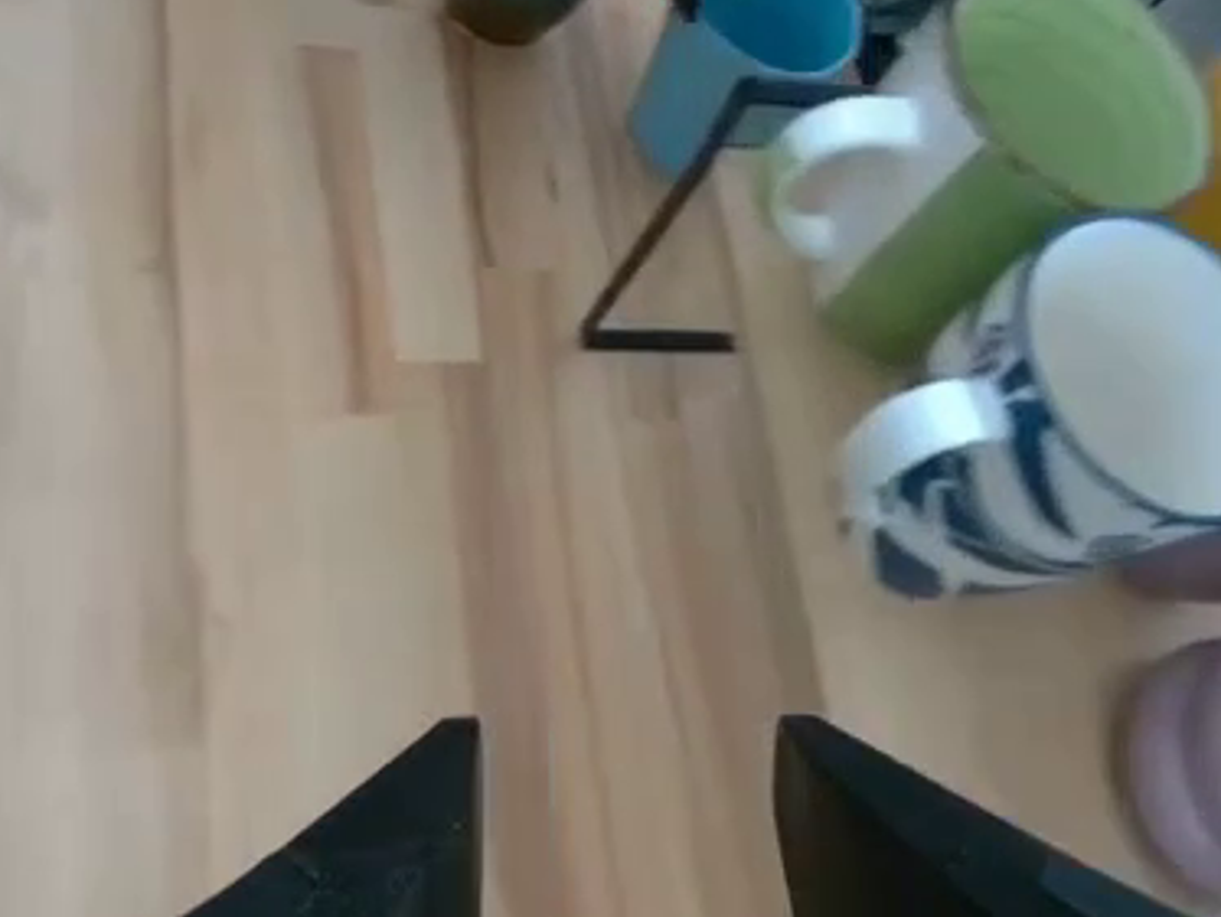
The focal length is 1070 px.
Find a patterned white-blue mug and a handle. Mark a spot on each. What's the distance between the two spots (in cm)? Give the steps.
Patterned white-blue mug: at (1095, 435), depth ≈ 24.8 cm
Handle: at (935, 419), depth ≈ 25.3 cm
Difference in the image plane ≈ 3.6 cm
Depth difference = 25.3 − 24.8 = 0.5 cm
Total distance = √(difference in the image plane² + depth difference²) = √(3.6² + 0.5²) = 3.6 cm
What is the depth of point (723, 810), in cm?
46.6
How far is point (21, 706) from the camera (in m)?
0.402
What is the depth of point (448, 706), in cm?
44.7
